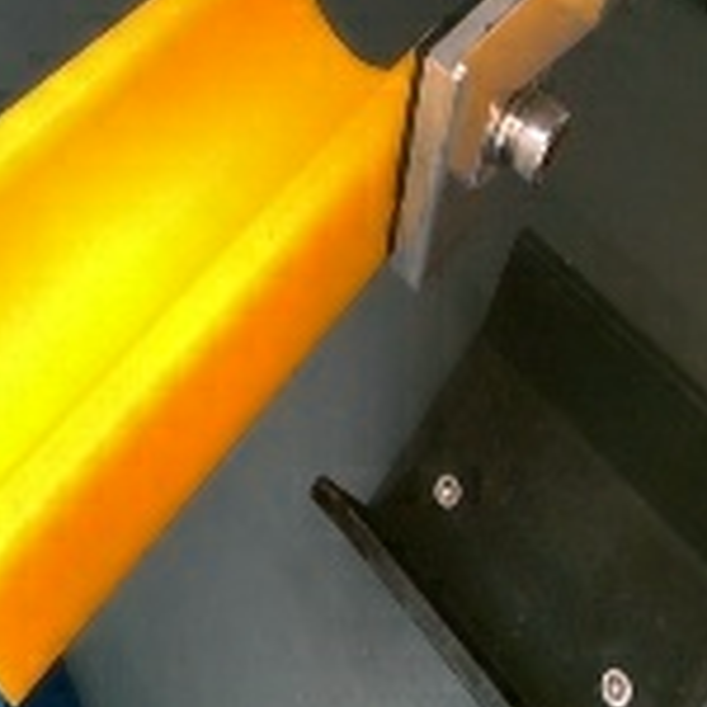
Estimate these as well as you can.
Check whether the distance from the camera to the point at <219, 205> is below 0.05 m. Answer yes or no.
No
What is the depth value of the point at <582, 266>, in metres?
Somewhere near 0.310 m.
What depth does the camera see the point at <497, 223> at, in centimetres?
32.2 cm, roughly.
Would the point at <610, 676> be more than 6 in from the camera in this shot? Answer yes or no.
Yes
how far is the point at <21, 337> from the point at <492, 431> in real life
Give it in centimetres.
Approximately 22.4 cm.
